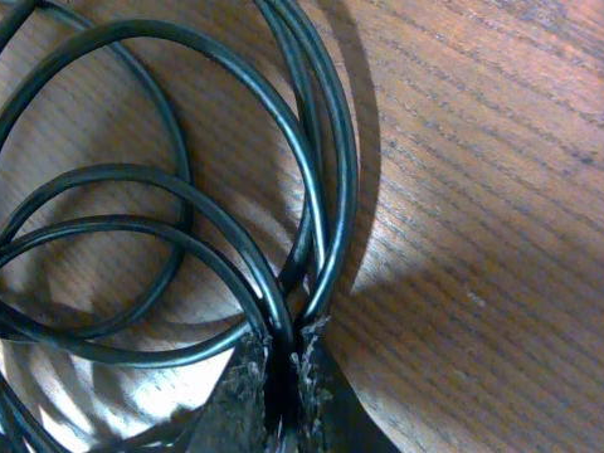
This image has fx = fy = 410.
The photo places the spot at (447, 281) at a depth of 3.7 inches.
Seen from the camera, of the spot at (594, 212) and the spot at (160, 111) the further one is the spot at (160, 111).
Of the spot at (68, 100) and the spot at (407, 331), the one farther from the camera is the spot at (68, 100).
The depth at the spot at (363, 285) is 3.9 inches.
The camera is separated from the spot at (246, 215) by 4.2 inches.
